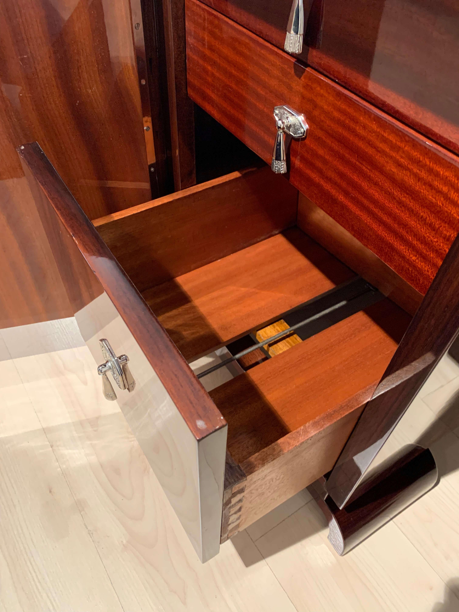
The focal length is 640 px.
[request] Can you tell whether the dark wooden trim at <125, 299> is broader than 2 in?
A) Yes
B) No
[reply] B
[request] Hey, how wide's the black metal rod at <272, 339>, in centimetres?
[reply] 0.7 cm
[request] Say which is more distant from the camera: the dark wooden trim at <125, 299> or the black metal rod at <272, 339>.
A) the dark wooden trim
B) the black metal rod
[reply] B
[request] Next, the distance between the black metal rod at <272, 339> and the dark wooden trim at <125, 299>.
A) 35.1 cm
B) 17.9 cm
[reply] A
